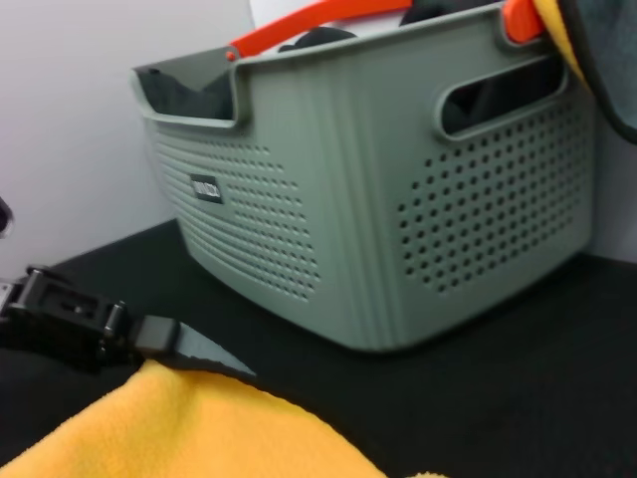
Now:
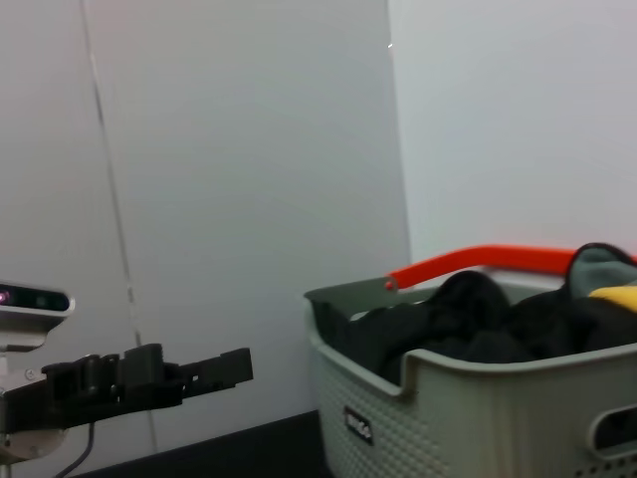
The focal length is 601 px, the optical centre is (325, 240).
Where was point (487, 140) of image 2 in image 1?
out of view
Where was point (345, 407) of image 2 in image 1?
[191, 176]
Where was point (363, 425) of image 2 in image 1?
[210, 186]
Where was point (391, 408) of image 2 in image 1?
[232, 150]
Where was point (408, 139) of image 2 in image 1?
out of view
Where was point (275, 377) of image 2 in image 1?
[124, 187]
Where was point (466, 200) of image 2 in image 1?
out of view
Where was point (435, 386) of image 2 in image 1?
[269, 96]
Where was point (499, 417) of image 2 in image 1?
[339, 108]
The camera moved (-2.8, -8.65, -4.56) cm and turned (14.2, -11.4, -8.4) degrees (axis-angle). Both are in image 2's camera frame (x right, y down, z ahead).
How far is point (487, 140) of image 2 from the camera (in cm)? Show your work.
In image 1: out of view, so can't triangulate
Estimated depth: about 70.2 cm
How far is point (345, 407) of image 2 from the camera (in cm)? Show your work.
In image 1: (191, 176)
Lens distortion: small
With the camera's turn undone = (191, 176) rotated by (-14.2, 11.4, 8.4) degrees = (312, 316)
Shift in y = 316 - 407 = -91 px
Pixels from centre = 316 - 240 = 76 px
Depth = (focal length * move down - pixels from centre * move ahead) / shift = (601 * (-8.65) - 76 * (-4.56)) / (-91) = (-5198.65 - (-346.56)) / (-91) = -4852.09 / (-91) = 53.3 cm
